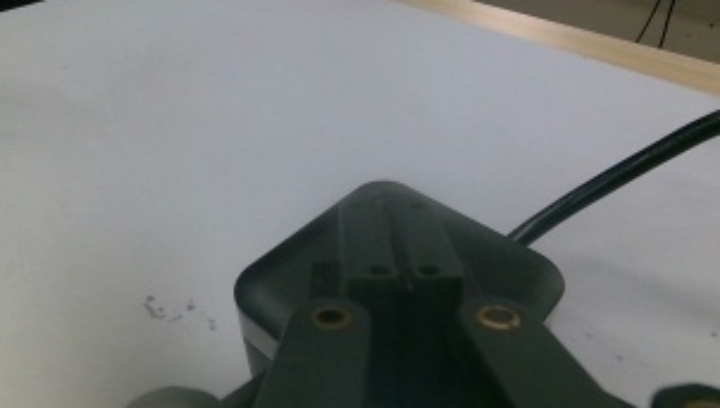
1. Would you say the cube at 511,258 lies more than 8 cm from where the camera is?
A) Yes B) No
A
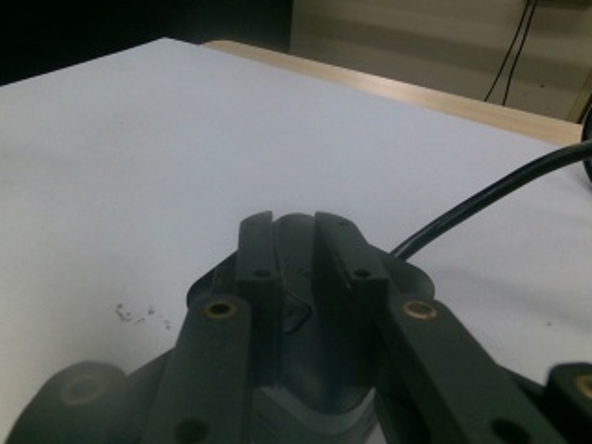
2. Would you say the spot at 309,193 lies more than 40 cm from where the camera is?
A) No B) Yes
A
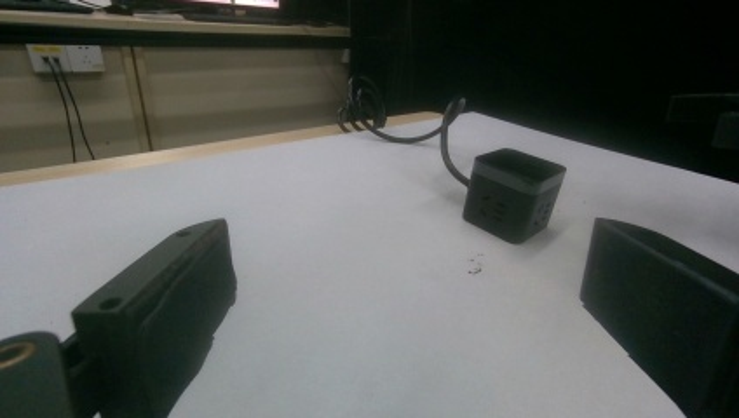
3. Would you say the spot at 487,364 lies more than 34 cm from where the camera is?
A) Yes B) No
B
